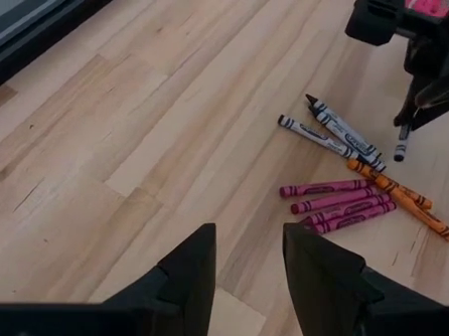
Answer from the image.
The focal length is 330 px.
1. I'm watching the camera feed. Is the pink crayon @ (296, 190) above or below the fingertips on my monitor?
above
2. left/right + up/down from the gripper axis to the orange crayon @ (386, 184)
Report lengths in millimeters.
right by 131mm; down by 43mm
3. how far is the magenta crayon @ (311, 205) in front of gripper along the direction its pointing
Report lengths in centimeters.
around 15.3cm
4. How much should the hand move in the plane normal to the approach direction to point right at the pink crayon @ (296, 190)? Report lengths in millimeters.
right by 49mm; down by 44mm
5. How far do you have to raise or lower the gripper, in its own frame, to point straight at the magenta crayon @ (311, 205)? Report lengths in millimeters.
down by 54mm
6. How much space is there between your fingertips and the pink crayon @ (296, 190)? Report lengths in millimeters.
around 174mm
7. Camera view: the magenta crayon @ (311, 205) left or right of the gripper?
right
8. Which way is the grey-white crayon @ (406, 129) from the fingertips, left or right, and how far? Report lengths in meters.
right by 0.158m
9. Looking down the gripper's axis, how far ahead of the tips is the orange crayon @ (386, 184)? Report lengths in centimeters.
around 17.3cm
